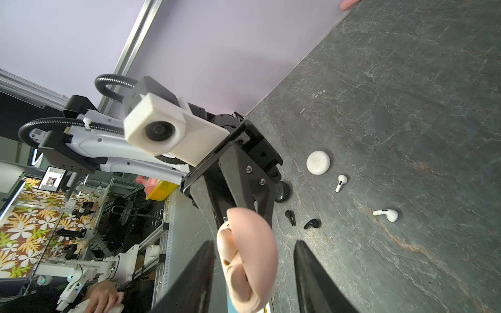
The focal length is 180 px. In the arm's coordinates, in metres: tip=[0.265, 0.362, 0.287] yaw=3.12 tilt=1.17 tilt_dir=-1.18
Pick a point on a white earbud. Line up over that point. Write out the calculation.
White earbud: at (392, 215)
Where the gripper would land: (251, 250)
Error right in the picture: about 0.039 m
Error up in the picture: about 0.050 m
Picture right, in the arm's axes = (cos(yaw), sin(yaw)) = (cos(3.12), sin(3.12)) = (-1.000, 0.022)
Picture up, in the arm's axes = (-sin(yaw), cos(yaw)) = (-0.022, -1.000)
Move = error right * picture right + error up * picture up = 0.039 * (-1.000, 0.022) + 0.050 * (-0.022, -1.000) = (-0.040, -0.049) m
New position = tip + move = (0.265, 0.362) + (-0.040, -0.049) = (0.225, 0.313) m
Length of the move = sqrt((-0.040)^2 + (-0.049)^2) = 0.063 m
Lined up to begin with (within 0.02 m)? 0.063 >= 0.02, so no
